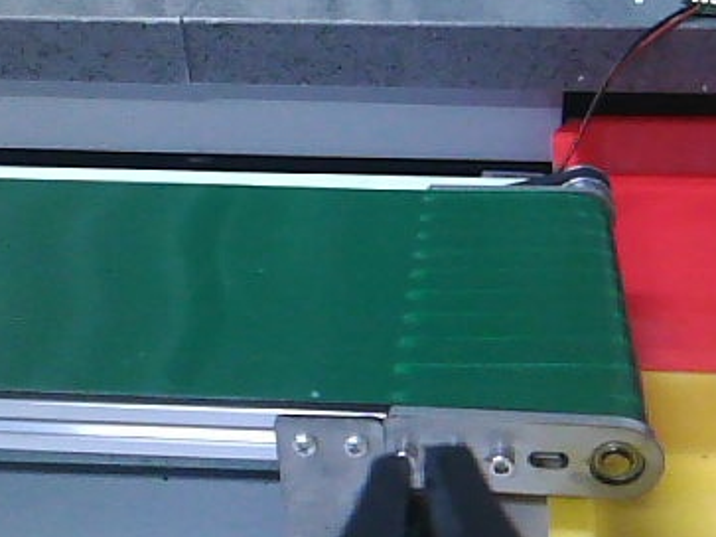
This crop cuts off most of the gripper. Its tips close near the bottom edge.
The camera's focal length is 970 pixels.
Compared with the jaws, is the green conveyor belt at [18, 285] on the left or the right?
left
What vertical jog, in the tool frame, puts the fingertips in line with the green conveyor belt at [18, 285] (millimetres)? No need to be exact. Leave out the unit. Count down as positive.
62
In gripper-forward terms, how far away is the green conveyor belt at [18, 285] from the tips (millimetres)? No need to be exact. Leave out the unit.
232
